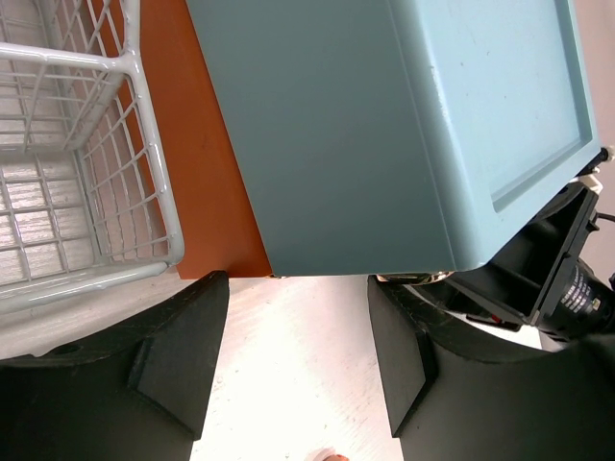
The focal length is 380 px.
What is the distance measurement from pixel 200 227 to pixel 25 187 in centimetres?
7.2

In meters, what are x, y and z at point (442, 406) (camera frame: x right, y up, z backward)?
(0.022, -0.029, -0.063)

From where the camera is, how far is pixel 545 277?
0.229m

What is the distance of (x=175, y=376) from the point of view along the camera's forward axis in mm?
92

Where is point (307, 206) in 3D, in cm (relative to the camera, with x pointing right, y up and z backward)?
(-0.1, 0.8, -10.4)

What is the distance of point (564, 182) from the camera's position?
0.133 meters

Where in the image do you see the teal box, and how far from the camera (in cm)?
(385, 124), 8.0 cm

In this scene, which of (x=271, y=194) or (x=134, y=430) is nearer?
(x=134, y=430)

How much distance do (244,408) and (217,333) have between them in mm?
94

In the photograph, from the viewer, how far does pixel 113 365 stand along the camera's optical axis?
6.4cm

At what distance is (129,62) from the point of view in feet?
0.347

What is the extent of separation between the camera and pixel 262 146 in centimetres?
11.0

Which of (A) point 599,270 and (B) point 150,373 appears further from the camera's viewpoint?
(A) point 599,270

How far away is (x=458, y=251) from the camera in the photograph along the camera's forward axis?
0.079m

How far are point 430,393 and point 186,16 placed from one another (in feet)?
0.401

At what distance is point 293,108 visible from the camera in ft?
0.317

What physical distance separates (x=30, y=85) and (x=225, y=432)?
184 mm

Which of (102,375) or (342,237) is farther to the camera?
(342,237)
